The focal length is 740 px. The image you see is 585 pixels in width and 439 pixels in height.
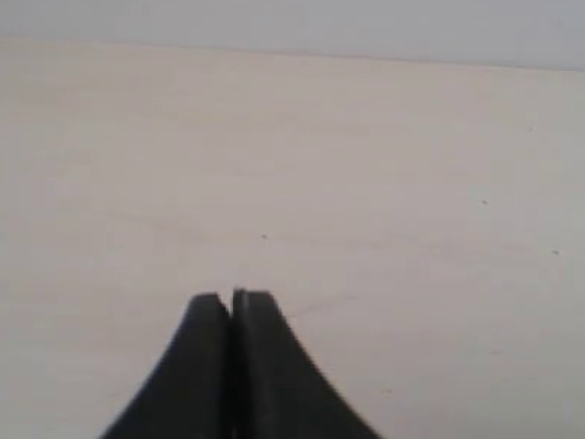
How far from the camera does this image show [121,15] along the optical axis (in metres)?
0.651

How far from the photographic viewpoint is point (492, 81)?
653 millimetres

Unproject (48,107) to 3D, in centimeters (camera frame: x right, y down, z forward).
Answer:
(-19.1, -8.7, 56.2)

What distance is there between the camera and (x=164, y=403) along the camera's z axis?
8.4cm

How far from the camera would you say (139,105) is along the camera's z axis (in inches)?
22.63

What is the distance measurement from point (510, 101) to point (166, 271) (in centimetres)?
34.8

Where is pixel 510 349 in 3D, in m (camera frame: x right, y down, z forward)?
(0.109, 0.064, 0.395)

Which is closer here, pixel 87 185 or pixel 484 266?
pixel 484 266

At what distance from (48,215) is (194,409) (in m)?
0.396

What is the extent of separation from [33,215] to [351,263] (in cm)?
19.7

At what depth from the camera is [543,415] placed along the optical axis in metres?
0.363

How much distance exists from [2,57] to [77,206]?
24.6cm

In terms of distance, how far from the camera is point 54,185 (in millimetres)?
479

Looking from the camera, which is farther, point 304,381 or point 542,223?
point 542,223

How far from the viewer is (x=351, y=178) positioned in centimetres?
51.3

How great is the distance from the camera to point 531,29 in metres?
0.667

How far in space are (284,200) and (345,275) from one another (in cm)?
7.9

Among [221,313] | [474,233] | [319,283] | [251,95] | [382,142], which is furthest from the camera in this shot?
[251,95]

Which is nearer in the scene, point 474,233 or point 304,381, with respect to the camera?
point 304,381

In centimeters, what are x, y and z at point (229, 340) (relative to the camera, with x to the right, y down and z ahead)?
(-0.8, 1.6, 10.0)

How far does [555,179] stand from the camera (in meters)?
0.530

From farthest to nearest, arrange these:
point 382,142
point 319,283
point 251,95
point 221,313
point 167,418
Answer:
point 251,95 → point 382,142 → point 319,283 → point 221,313 → point 167,418

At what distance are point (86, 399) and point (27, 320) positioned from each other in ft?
0.206
